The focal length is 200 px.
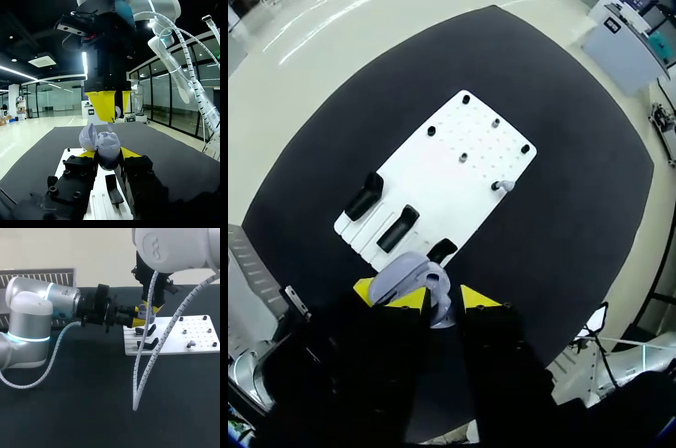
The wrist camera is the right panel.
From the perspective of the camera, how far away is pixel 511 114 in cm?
28.1

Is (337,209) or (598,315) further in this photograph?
(598,315)

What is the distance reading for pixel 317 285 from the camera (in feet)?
0.810

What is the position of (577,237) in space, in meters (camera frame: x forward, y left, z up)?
(0.288, -0.214, -0.025)

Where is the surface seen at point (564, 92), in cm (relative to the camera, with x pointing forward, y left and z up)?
(29.4, -23.7, 27.4)

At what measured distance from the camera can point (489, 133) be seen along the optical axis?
0.275 metres

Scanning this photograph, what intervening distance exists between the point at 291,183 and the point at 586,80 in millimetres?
670

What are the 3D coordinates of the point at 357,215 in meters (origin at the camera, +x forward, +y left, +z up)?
(0.231, 0.120, 0.011)

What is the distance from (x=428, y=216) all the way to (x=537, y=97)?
0.970ft

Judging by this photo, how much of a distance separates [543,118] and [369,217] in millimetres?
330

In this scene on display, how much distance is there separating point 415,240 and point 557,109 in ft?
1.141

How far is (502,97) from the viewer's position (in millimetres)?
280

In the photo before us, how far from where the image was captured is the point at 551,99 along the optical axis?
0.953 ft

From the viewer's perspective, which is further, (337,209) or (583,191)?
(583,191)

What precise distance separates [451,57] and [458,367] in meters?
0.552

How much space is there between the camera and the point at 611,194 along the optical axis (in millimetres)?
299

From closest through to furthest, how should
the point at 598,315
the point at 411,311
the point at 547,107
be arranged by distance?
the point at 411,311 → the point at 547,107 → the point at 598,315

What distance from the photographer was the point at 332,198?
0.830 ft

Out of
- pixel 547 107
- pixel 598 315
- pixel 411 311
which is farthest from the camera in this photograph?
pixel 598 315

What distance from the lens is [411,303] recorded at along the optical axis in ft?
0.310

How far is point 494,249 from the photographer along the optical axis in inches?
10.77

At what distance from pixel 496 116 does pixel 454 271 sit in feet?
0.814

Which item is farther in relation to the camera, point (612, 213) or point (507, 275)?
point (612, 213)
